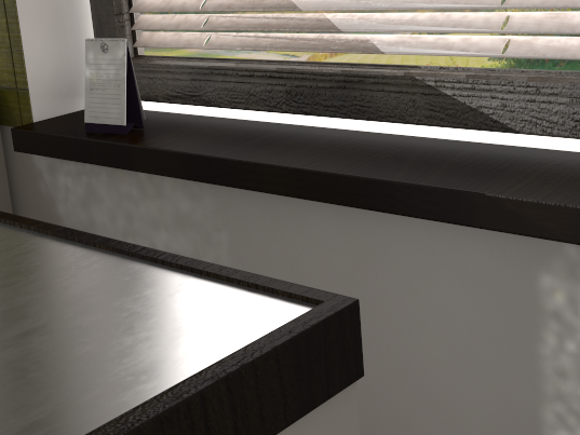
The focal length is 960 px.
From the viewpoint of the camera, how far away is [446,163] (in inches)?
53.1

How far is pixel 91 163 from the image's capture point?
5.61 ft

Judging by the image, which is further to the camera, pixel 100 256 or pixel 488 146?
pixel 488 146

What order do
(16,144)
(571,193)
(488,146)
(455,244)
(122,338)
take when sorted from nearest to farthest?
(122,338)
(571,193)
(455,244)
(488,146)
(16,144)

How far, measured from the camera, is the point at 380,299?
1.43 meters

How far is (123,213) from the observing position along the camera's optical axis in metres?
1.78

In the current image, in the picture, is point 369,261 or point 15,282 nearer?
point 15,282

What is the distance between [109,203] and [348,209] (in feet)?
1.86

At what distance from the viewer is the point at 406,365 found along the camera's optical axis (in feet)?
4.72

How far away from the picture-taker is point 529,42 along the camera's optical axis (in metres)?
1.38

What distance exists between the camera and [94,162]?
1703 millimetres

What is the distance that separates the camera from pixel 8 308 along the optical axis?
2.14 feet

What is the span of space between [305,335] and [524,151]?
34.6 inches

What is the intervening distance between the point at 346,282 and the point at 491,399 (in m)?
0.27

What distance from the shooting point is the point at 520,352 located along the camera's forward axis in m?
1.31

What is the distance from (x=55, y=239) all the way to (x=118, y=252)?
77 mm

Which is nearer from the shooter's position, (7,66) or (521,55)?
(521,55)

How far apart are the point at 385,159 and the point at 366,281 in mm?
185

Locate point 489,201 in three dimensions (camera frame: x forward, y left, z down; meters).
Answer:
(1.20, -0.24, -0.02)

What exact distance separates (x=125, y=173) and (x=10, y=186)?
0.40 meters

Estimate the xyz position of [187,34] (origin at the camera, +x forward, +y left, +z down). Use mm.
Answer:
(1832, 199, -356)

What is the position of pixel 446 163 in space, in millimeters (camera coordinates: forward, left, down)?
(1349, -216, -76)

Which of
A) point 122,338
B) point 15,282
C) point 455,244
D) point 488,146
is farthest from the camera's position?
point 488,146
